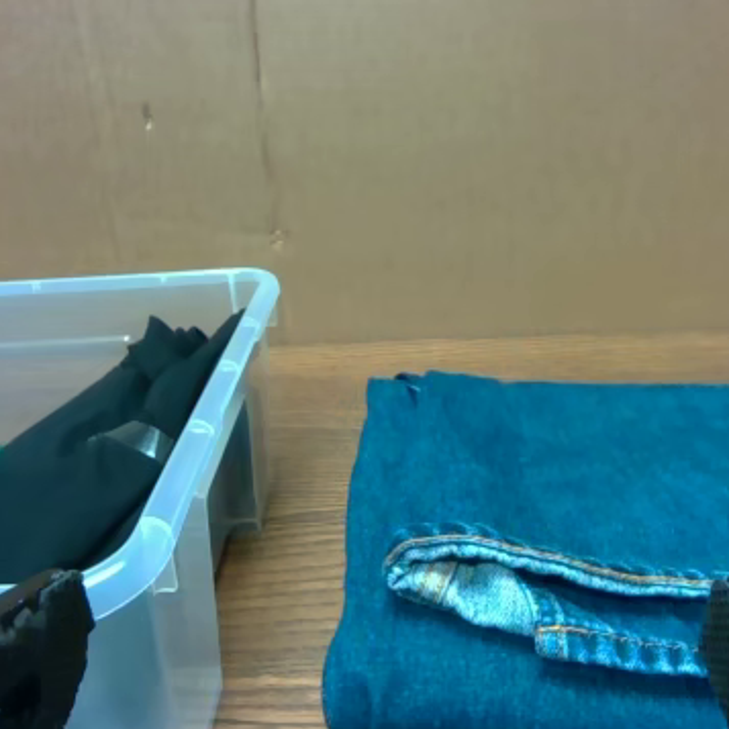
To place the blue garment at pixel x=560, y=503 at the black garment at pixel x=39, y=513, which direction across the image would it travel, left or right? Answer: Left.
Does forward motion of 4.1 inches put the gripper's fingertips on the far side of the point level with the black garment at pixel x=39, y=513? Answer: No.
